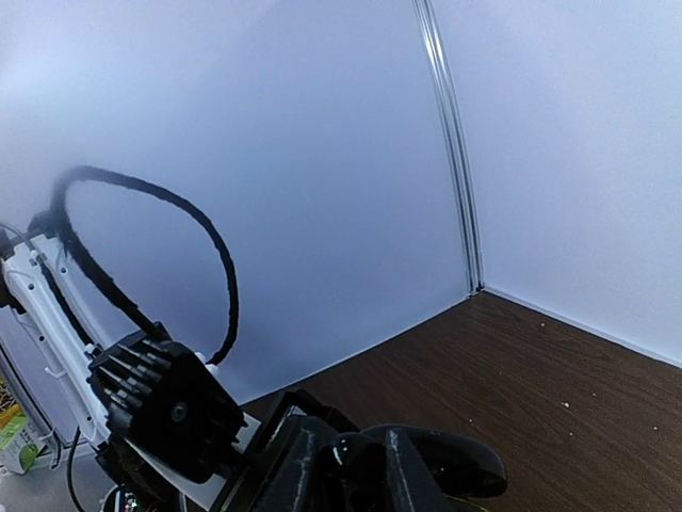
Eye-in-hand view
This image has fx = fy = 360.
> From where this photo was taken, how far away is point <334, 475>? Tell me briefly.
The camera sees point <334, 475> at a depth of 81 mm.
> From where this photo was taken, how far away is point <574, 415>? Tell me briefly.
The camera sees point <574, 415> at a depth of 389 mm.
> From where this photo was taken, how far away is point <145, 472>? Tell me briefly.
The camera sees point <145, 472> at a depth of 198 mm.
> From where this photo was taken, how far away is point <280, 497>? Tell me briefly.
The camera sees point <280, 497> at a depth of 61 mm.
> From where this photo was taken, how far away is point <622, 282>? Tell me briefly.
The camera sees point <622, 282> at a depth of 477 mm.
